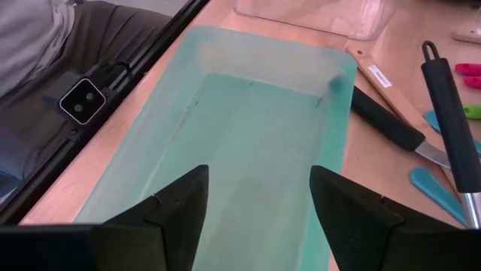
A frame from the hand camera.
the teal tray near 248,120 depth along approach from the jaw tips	19.1 cm
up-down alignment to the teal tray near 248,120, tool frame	3.4 cm down
